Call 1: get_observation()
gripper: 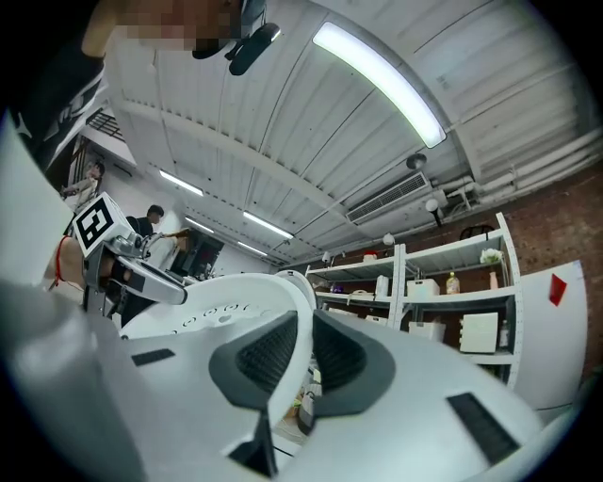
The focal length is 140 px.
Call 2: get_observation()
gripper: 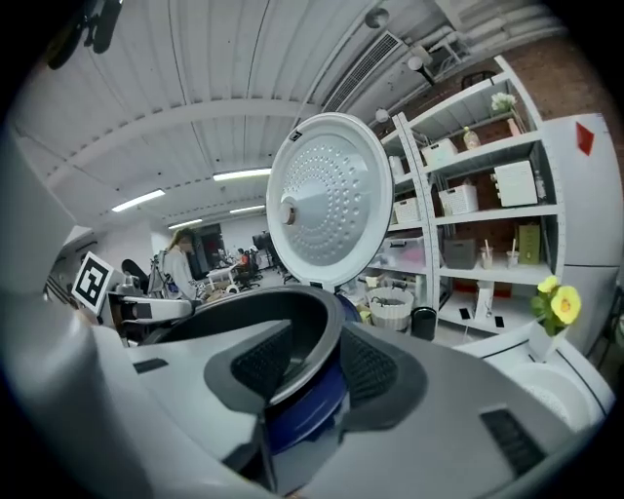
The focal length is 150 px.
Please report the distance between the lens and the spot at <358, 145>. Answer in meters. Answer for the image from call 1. 1.38 metres.
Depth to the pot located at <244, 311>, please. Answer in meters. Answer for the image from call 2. 0.22 metres.
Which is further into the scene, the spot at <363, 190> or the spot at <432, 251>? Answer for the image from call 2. The spot at <432, 251>.
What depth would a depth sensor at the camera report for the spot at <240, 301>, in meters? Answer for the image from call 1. 0.17 metres.
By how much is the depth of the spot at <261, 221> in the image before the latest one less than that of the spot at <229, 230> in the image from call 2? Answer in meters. 2.20 metres.
